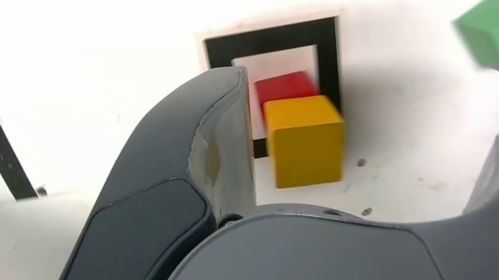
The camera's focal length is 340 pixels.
Which is nearer in depth, the yellow cube at (304, 138) or the red cube at (282, 86)?
yellow cube

distance camera the green cube at (495, 30)
[centimeters] No need to be exact.
21

9 cm wide hole, the yellow cube at (304, 138) pass or not
Answer yes or no.
Yes.

